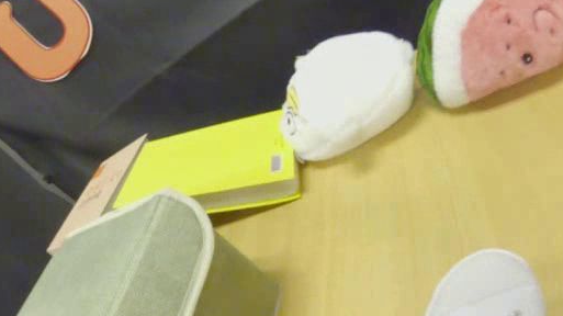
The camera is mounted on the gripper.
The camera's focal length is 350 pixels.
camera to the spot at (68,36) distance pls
24.4 in
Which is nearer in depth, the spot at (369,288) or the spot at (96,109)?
the spot at (369,288)
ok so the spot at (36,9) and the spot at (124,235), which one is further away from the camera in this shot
the spot at (36,9)
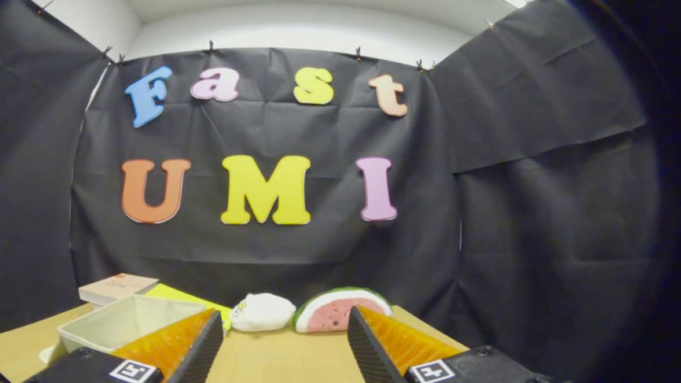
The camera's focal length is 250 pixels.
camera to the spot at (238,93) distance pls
37.6 in
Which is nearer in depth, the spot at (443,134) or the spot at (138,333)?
the spot at (138,333)
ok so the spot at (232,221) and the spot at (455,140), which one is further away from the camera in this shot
the spot at (455,140)
